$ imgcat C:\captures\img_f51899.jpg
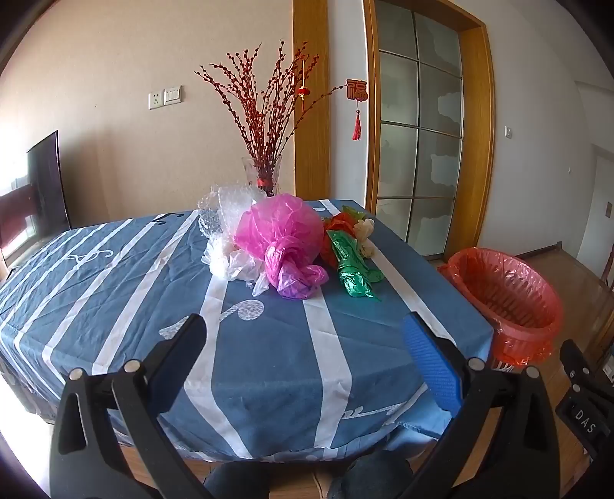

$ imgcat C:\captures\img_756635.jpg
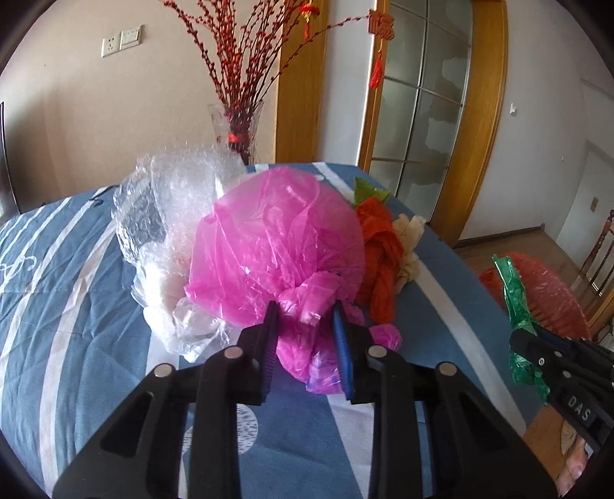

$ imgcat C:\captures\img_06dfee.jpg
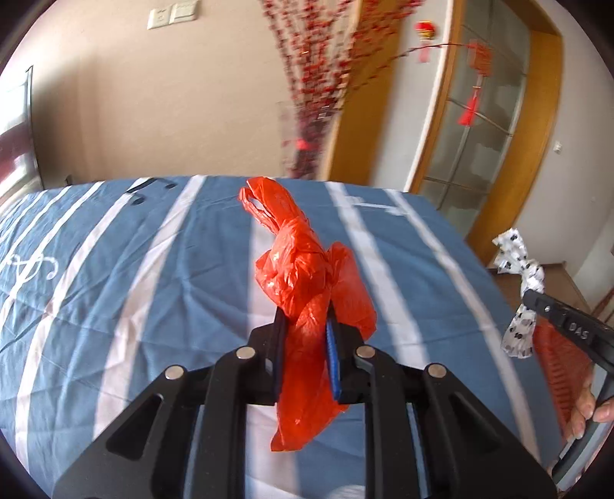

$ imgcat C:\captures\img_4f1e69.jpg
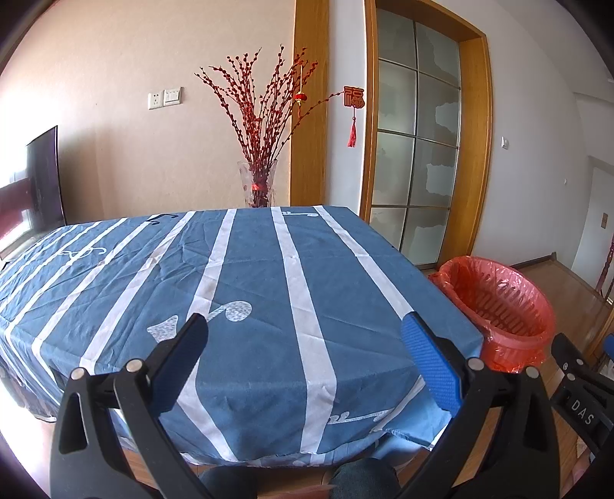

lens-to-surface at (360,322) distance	27 cm
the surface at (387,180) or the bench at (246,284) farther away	the surface at (387,180)
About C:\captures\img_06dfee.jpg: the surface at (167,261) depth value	23 cm
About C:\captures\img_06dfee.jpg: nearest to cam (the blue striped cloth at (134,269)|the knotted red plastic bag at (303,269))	the knotted red plastic bag
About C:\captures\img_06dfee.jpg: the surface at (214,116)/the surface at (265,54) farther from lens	the surface at (214,116)
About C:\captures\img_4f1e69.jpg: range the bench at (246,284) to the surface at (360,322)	17 cm
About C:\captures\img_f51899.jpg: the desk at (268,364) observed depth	21 cm
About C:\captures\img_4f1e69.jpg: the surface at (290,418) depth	21 cm
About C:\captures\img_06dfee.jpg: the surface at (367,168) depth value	84 cm
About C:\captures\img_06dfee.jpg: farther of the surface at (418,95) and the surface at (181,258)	the surface at (418,95)
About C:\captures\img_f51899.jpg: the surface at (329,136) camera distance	98 cm
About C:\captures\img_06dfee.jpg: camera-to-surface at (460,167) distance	118 cm
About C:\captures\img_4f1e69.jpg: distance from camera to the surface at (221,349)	22 cm
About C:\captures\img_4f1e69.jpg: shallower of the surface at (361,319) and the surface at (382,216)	the surface at (361,319)
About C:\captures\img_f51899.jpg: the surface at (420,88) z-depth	117 cm
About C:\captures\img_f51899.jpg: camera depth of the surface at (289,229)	32 cm
